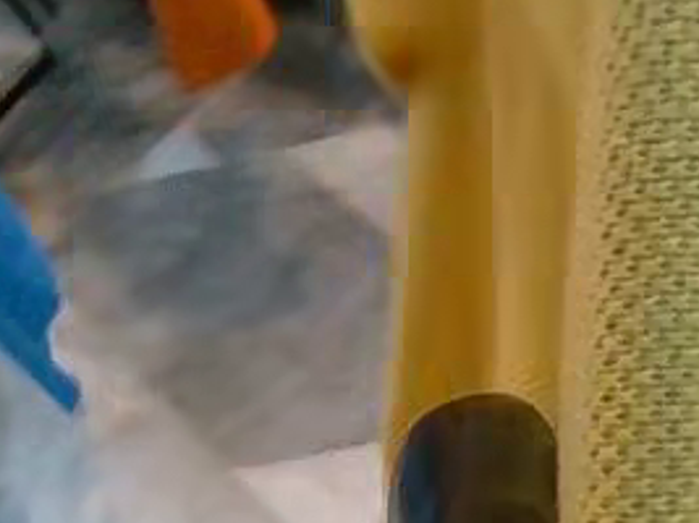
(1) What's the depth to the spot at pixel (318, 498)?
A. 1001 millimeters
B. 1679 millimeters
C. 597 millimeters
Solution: A.
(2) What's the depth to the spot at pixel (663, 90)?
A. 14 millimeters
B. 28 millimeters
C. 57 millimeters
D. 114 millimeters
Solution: C.
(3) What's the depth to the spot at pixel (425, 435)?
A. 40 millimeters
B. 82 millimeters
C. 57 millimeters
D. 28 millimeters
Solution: B.
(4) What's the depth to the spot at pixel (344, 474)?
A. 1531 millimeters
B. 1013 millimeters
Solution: B.
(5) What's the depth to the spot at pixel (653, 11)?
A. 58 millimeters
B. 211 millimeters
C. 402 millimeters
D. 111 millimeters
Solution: A.
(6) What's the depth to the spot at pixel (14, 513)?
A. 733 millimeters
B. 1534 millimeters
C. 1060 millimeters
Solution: C.
